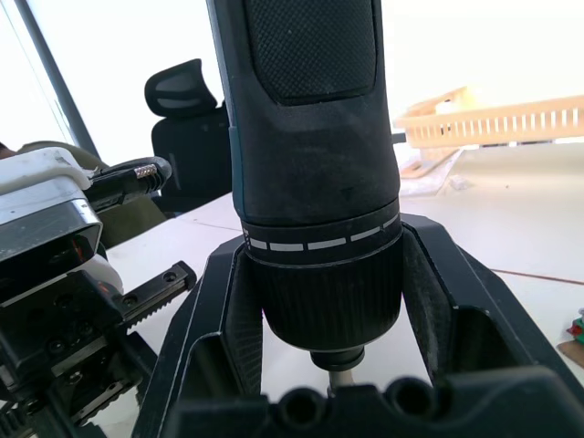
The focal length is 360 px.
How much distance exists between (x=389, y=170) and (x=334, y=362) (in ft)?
0.162

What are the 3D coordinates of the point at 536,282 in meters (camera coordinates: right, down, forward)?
(0.161, 0.043, 0.232)

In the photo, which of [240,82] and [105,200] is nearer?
[240,82]

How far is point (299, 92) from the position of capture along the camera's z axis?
6.5 cm

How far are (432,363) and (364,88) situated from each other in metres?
0.055

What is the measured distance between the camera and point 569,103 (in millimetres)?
336

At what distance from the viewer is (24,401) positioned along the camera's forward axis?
119mm

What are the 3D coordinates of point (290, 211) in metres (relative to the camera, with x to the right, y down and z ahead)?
(0.000, -0.001, 0.070)

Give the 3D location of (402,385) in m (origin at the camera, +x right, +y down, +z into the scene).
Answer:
(0.016, 0.025, 0.053)

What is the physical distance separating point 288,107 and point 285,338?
53 mm

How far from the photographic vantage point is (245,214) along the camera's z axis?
0.251 feet

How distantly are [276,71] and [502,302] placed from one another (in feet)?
0.188

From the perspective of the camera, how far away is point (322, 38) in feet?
0.209

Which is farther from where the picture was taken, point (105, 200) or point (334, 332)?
point (105, 200)

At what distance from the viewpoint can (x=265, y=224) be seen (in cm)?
7.3

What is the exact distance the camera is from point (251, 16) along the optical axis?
63 mm

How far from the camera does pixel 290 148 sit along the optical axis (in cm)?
6.7

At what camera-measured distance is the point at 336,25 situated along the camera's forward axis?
0.209ft

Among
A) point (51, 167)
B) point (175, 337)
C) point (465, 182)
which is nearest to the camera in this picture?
point (175, 337)

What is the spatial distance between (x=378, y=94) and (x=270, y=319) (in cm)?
5.6

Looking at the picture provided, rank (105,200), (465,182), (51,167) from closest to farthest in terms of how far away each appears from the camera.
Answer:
(51,167) < (105,200) < (465,182)

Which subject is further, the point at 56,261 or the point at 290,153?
the point at 56,261

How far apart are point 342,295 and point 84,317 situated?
0.352 ft
